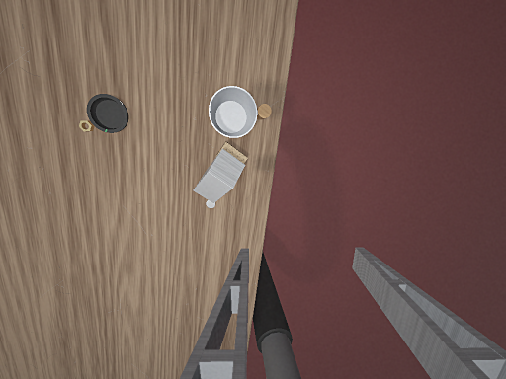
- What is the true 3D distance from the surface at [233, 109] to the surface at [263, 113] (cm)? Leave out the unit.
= 6
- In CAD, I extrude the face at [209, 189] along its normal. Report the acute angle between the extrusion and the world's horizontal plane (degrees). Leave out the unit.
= 41
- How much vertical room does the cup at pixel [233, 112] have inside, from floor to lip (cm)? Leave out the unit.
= 8
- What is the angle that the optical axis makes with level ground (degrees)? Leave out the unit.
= 72
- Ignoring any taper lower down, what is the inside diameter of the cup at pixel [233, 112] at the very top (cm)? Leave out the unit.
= 6
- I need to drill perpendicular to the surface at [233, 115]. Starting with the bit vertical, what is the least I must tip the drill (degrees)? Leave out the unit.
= 0
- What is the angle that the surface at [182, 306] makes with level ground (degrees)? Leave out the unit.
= 0
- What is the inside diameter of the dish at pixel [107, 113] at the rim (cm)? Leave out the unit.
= 5
